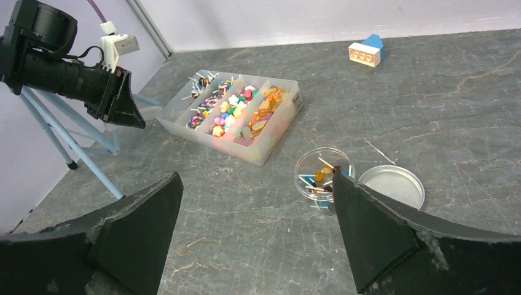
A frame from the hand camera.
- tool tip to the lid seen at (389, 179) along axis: 0.125 m
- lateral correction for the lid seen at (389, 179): right by 0.190 m
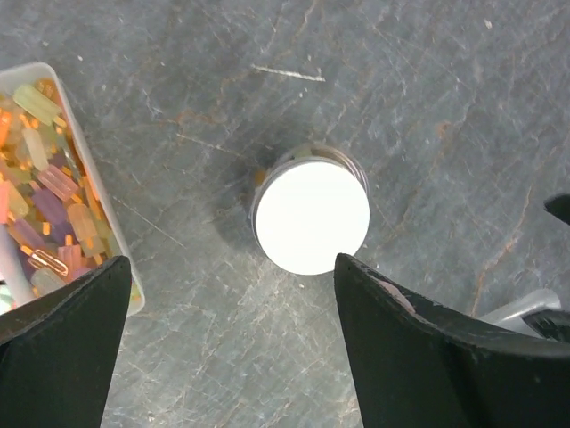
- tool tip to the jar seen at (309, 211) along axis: 0.091 m
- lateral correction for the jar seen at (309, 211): right by 0.054 m
